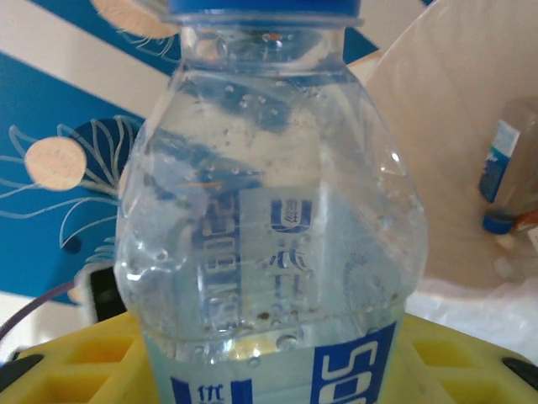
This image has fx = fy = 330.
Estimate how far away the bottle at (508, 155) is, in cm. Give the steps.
Actual size ≈ 13.4 cm
Edges: (508, 103), (508, 215)
Apparent size = 215 - 103 = 112 px
Distance from the camera = focal length * actual size / apparent size = 330 * 13.4 / 112 = 39.5 cm
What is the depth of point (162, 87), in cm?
72.0
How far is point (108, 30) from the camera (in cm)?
66.4
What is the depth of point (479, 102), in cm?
35.2
